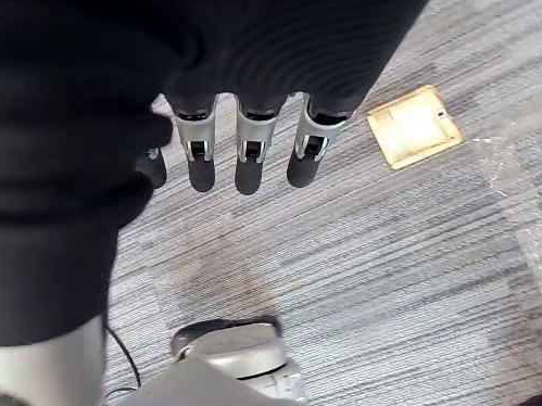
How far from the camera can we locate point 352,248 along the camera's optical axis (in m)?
0.523

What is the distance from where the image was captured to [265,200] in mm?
570

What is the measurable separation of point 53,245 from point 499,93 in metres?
0.618

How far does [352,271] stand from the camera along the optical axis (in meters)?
0.517

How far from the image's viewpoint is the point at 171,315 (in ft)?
1.891

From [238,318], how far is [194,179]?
16.53 inches

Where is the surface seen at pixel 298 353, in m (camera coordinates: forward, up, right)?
(0.513, -0.238, 0.043)

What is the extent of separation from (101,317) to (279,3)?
2.55 inches

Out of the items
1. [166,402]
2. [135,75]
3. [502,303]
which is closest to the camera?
[135,75]

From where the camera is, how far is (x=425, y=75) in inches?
21.37

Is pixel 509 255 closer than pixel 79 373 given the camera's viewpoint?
No

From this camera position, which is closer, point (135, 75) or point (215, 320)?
point (135, 75)

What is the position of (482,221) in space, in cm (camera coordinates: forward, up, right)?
(49.0, -2.8, 30.0)

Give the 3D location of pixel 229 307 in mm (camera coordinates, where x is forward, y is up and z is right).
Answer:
(552, -180, -71)

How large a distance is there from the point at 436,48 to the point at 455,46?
0.089 feet

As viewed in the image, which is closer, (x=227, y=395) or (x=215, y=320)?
(x=227, y=395)

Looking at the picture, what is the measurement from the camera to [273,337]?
514mm

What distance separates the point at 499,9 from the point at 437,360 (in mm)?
537

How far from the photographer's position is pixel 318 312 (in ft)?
1.700

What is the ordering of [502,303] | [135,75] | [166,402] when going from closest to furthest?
[135,75] → [166,402] → [502,303]

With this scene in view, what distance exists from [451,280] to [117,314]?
1.880ft

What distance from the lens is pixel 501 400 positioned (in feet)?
1.488

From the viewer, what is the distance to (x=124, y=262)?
2.036 ft
